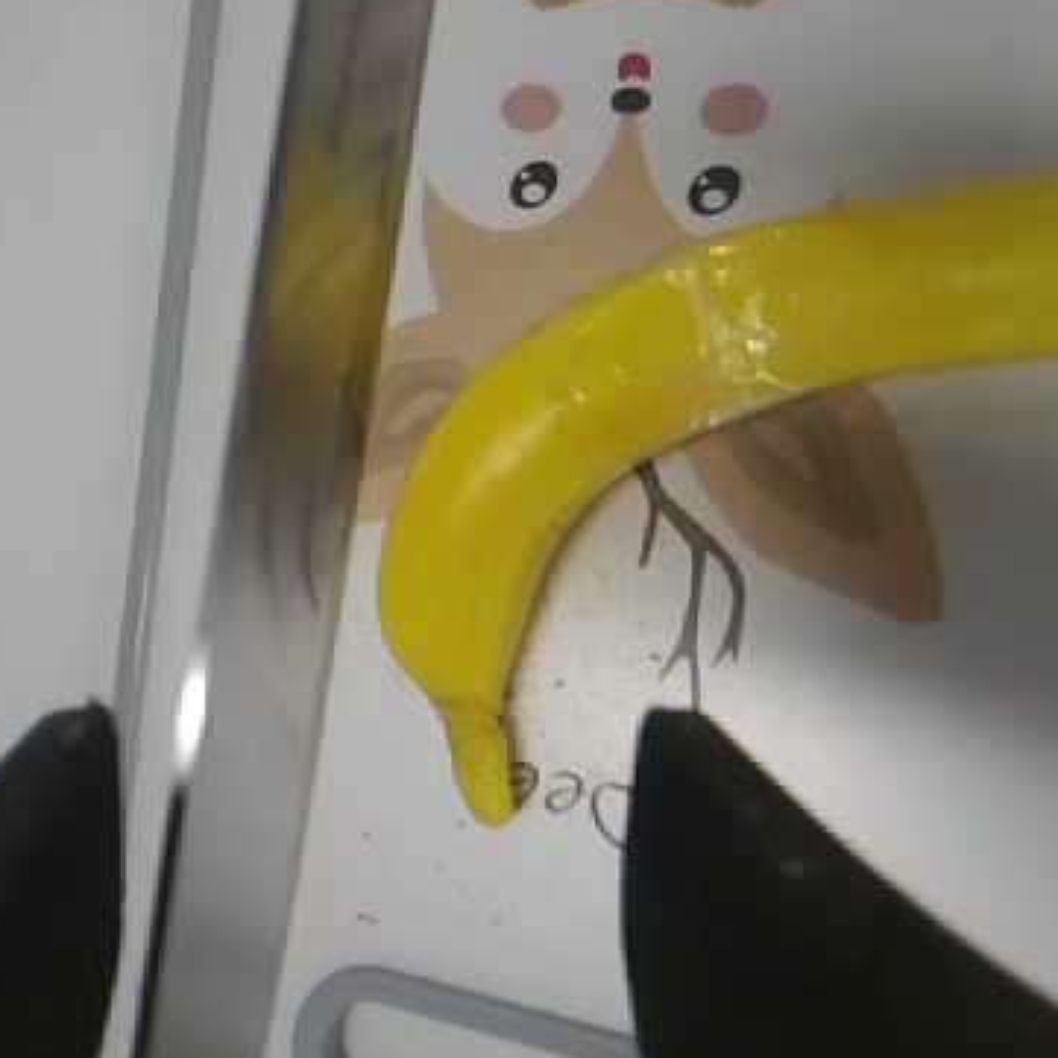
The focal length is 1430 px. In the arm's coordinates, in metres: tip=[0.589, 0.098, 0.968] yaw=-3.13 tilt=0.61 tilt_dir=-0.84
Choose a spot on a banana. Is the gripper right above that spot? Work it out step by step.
Banana: pixel (775, 361)
Spot straight below the gripper: (748, 680)
Offset right in the image ≈ 0.011 m
Offset up in the image ≈ 0.060 m
Image right, in the arm's axes = (cos(yaw), sin(yaw)) = (cos(-3.13), sin(-3.13)) = (-1.000, -0.012)
Image up, in the arm's axes = (-sin(yaw), cos(yaw)) = (0.012, -1.000)
Move = offset right × image right + offset up × image up = 0.011 × (-1.000, -0.012) + 0.060 × (0.012, -1.000) = (-0.010, -0.060) m
Target = tip + move = (0.589, 0.098) + (-0.010, -0.060) = (0.579, 0.038) m
Length of the move = √((-0.010)² + (-0.060)²) = 0.061 m
Lined up (within 0.02 m)? 0.061 ≥ 0.02, so no
